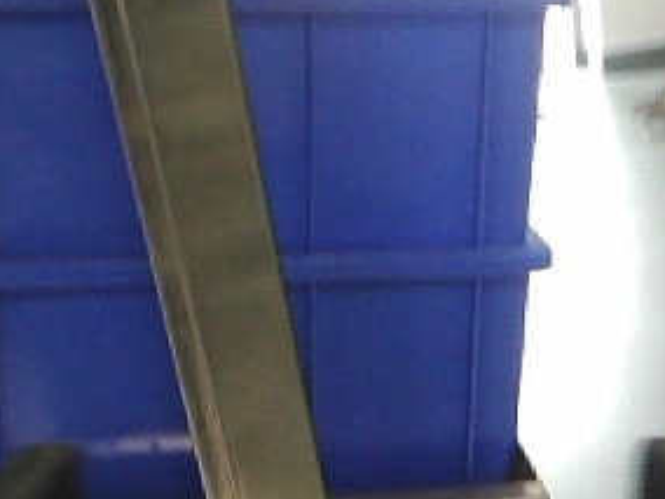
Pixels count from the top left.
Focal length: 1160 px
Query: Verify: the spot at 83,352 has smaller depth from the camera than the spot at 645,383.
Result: Yes.
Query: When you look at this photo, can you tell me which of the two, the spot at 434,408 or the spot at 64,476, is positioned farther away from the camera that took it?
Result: The spot at 434,408.
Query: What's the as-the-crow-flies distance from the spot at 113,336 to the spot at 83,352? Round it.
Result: 2 centimeters.
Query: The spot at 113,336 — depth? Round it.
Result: 69 centimeters.
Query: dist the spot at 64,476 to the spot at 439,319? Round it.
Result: 61 centimeters.
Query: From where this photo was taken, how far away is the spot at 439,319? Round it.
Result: 72 centimeters.
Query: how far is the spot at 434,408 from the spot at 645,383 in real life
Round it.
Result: 213 centimeters.
